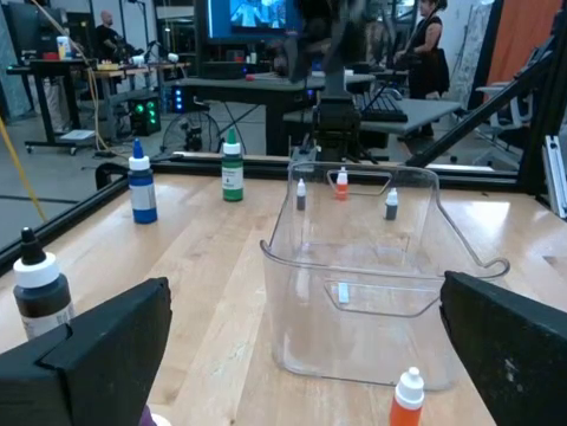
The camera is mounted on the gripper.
1. If this image were spun half a turn, would the gripper appear left of the orange bottle near (410, 388)?
(1) no
(2) yes
(1) no
2. Would the horizontal pixel coordinate of the centre be smaller than that of the orange bottle near (410, 388)?
(1) yes
(2) no
(1) yes
